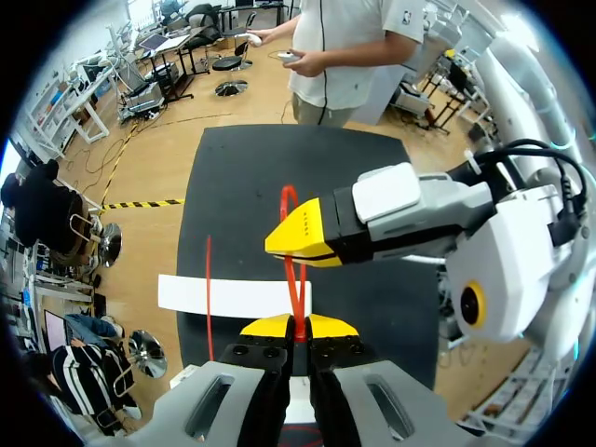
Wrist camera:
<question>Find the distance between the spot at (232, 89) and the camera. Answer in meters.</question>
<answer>around 1.639 meters</answer>
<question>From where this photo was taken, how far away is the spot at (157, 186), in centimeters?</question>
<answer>around 124.3 centimeters</answer>
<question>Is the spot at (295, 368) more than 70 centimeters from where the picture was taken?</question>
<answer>no</answer>
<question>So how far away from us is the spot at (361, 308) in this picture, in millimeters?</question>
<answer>around 420 millimeters</answer>
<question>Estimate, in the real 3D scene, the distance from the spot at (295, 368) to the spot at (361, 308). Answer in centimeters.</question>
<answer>around 20.6 centimeters</answer>
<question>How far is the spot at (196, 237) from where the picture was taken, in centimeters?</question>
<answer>around 42.1 centimeters</answer>
